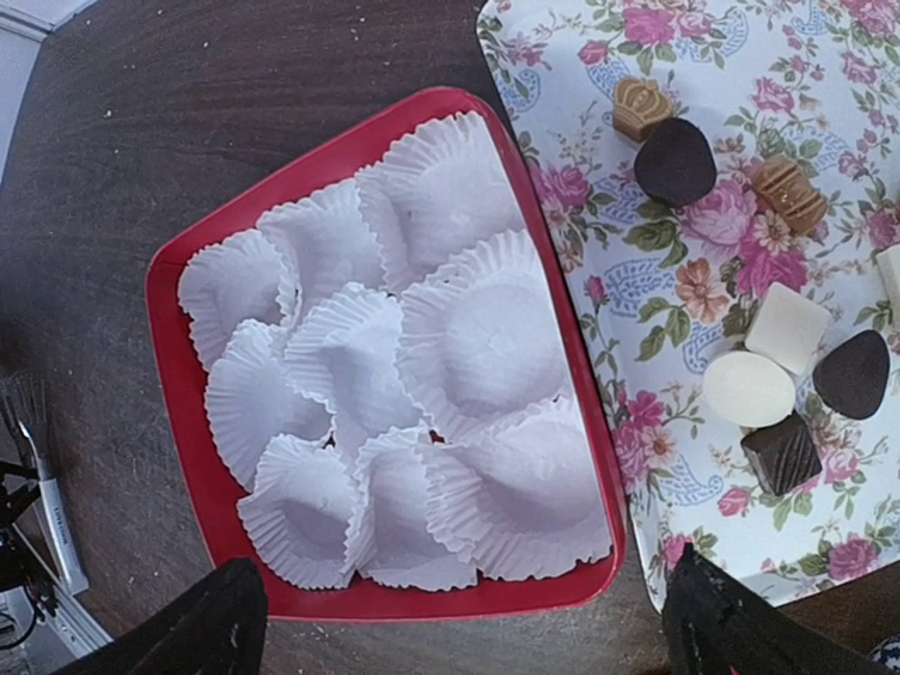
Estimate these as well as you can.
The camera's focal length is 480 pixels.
If you faced the camera, which of your ears, left or right, would be farther from the flat floral-printed tray seen at column 633, row 253?
=> right
If a hook dragged the chocolate seen at column 674, row 159 horizontally until it lined up with the picture's centre, would it move left or right?
=> left
